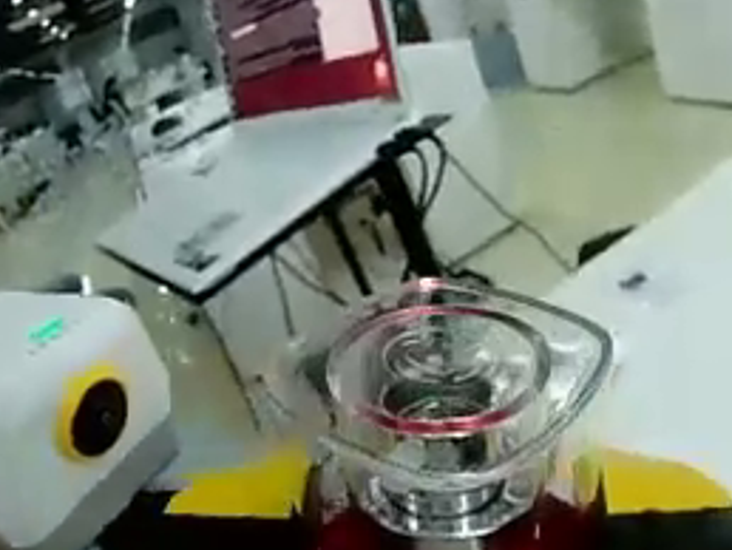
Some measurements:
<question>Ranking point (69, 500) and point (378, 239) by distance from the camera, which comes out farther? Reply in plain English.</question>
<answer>Probably point (378, 239).</answer>
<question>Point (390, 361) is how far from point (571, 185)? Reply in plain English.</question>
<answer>About 2.5 metres apart.</answer>
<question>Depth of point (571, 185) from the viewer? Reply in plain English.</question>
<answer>Looks like 2.4 metres.</answer>
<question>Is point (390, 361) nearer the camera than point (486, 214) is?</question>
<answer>Yes.</answer>
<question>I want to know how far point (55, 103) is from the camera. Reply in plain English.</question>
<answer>I'd say 4.7 metres.</answer>
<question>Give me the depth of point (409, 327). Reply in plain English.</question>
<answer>Roughly 0.1 metres from the viewpoint.</answer>
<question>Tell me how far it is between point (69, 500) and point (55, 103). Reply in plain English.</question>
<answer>approx 5.5 metres</answer>
